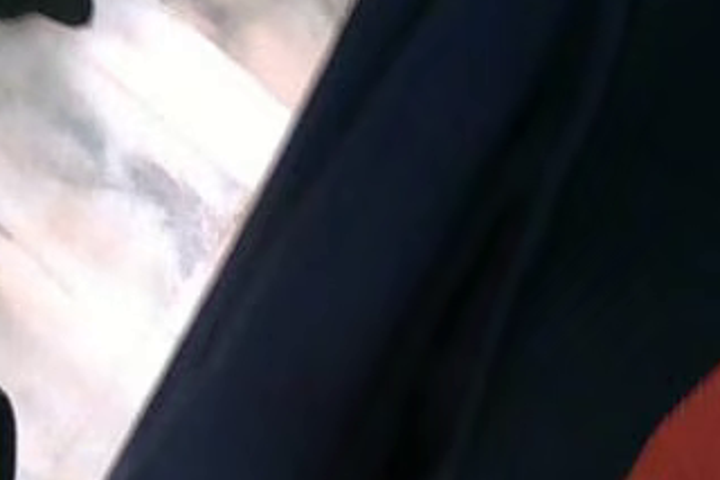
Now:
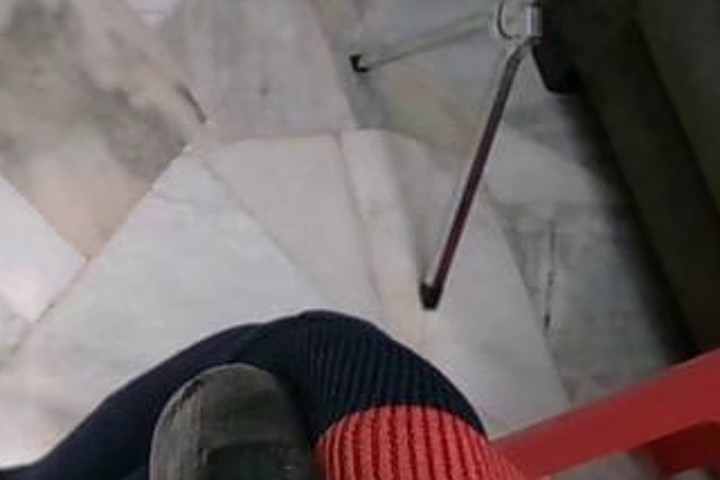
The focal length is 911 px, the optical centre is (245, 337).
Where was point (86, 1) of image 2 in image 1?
out of view
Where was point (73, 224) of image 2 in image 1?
[289, 89]
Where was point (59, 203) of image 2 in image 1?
[275, 70]
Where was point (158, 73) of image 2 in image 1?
out of view
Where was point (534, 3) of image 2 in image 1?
out of view
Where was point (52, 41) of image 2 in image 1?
out of view
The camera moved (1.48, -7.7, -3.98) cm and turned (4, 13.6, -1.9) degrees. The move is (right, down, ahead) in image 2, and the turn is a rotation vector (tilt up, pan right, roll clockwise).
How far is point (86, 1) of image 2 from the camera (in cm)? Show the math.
In image 1: out of view, so can't triangulate
Depth ≈ 122.0 cm
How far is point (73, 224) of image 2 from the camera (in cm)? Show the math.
In image 1: (289, 89)
Lens distortion: small
Without the rotation = (289, 89) rotated by (-4, -13.6, 1.9) degrees = (79, 151)
Disparity in y = 151 - 224 = -73 px
Pixels from centre = 151 - 337 = -186 px
Depth = (focal length * move down - pixels from centre * move ahead) / disparity = (911 * (-7.7) - (-186) * (-3.98)) / (-73) = (-7014.7 - 740.28) / (-73) = -7754.98 / (-73) = 106.2 cm
